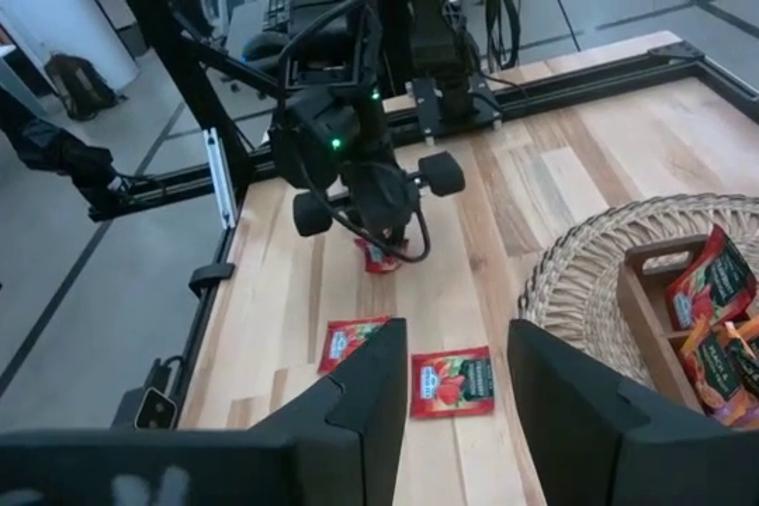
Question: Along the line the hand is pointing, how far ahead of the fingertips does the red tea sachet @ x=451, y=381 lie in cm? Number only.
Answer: 25.2

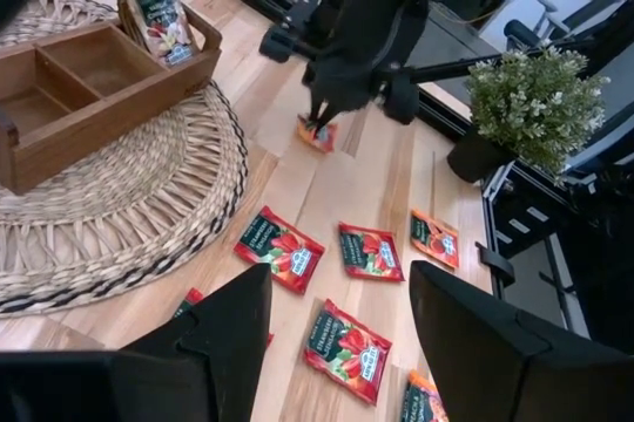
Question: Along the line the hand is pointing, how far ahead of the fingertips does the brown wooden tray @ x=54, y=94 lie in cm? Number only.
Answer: 23.3

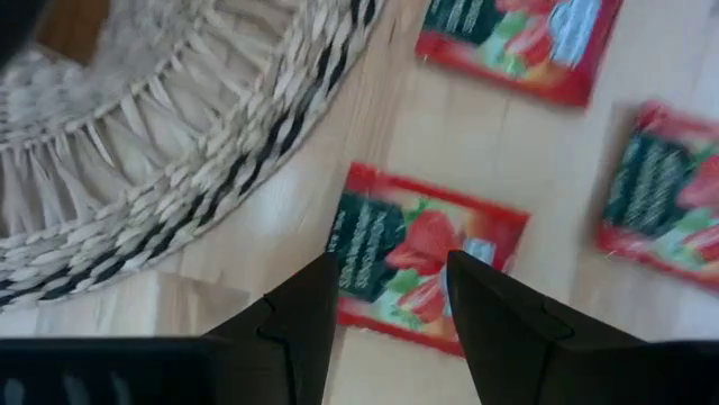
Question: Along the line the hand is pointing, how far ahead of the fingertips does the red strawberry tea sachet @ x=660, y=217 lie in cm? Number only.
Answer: 4.1

